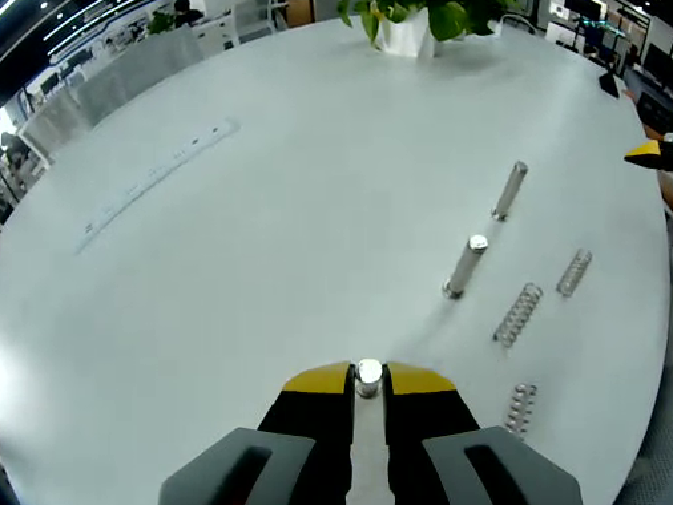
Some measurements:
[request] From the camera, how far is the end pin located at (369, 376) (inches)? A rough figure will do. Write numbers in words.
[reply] Four inches.
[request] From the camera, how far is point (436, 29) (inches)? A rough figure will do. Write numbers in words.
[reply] Fourteen inches.
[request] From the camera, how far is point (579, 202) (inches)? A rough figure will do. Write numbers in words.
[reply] Nine inches.
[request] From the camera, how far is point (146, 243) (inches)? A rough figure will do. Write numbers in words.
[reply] Ten inches.
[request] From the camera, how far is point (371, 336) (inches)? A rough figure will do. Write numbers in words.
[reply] Seven inches.
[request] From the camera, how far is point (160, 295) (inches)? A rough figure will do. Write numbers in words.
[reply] Eight inches.
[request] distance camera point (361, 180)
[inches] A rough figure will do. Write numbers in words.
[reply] Ten inches.
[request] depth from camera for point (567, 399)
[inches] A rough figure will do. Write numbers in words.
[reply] Five inches.
